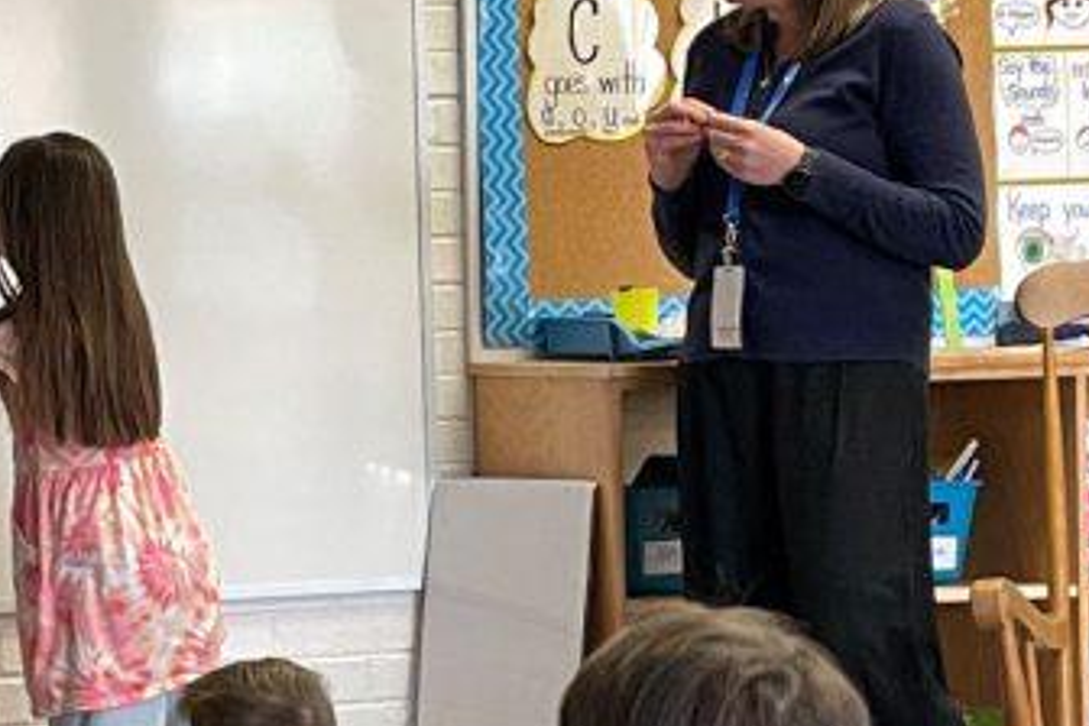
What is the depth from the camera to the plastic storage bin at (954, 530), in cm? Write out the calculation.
Edges: (954, 477), (954, 584)
Actual size across the line of sight ≈ 18.1 cm
Apparent size = 584 - 477 = 107 px
Focal length ≈ 2840 px
Distance = focal length · actual size / apparent size = 2840 · 18.1 / 107 = 480.4 cm
